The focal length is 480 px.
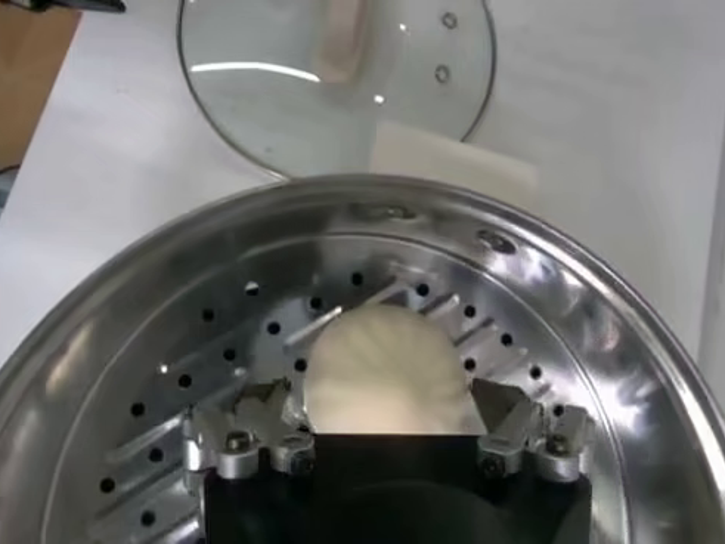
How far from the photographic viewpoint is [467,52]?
44.9cm

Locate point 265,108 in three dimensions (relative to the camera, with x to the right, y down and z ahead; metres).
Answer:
(-0.084, -0.140, 0.415)

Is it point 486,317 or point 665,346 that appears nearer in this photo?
point 665,346

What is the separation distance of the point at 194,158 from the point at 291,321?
22.6cm

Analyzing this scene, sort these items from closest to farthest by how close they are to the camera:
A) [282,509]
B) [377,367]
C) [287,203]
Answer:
[282,509]
[287,203]
[377,367]

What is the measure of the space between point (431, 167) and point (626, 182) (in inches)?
12.89

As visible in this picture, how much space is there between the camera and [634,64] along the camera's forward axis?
476 millimetres

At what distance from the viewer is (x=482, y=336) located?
0.256 m

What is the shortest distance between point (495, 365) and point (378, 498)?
0.457ft

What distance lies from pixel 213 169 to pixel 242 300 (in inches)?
7.95

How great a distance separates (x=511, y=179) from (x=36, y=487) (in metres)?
0.243

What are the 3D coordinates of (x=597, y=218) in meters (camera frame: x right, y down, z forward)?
(0.215, -0.049, 0.443)

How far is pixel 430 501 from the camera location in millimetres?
130

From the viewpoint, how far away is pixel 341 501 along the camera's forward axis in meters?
0.132

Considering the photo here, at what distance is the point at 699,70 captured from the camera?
484mm

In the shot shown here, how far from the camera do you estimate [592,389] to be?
23.5 centimetres

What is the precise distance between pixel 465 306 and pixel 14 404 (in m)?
0.200

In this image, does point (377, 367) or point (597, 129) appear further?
point (597, 129)

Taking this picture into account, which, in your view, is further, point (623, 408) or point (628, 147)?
point (628, 147)

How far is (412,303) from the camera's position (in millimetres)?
254

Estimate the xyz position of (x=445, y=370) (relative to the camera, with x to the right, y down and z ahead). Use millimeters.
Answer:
(41, 48, 238)

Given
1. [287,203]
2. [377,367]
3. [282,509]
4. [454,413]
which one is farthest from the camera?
[454,413]

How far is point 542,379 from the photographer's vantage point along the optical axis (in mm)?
254
